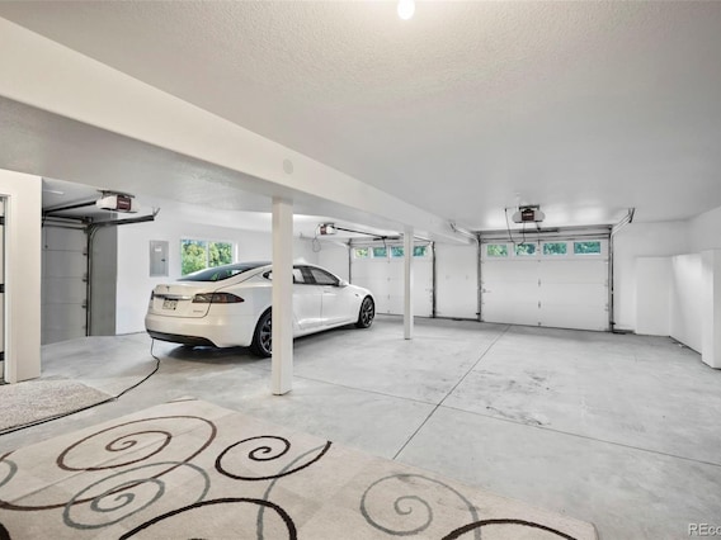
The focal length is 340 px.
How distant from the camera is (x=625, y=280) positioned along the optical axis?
23.8ft

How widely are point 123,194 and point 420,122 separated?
4432 mm

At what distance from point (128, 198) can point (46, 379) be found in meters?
2.43

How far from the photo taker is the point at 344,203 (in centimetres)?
376

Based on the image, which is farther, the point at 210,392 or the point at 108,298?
the point at 108,298

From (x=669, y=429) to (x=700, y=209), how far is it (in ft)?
15.1

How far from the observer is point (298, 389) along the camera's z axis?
142 inches

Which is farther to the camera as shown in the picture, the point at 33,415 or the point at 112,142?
the point at 33,415

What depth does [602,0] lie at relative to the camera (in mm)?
1307

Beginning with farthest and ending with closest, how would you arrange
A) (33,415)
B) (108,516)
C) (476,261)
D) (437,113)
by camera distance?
1. (476,261)
2. (33,415)
3. (437,113)
4. (108,516)

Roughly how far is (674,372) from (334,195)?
4801mm

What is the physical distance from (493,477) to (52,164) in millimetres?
3501

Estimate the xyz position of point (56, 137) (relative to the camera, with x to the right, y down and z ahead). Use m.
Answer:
(-1.66, -0.72, 1.89)

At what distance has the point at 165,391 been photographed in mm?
3563

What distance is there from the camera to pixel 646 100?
6.70 feet

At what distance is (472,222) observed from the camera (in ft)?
23.6

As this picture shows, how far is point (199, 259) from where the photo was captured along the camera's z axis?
27.6ft

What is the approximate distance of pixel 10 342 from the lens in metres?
3.80

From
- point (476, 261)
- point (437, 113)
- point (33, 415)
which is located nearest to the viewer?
point (437, 113)

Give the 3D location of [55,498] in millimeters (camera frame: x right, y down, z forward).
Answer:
(-1660, 1247, 1887)

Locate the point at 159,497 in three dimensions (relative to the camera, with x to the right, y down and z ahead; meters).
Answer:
(-1.10, 1.25, 1.89)

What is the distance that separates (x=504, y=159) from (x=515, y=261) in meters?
5.93

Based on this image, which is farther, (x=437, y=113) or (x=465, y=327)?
(x=465, y=327)
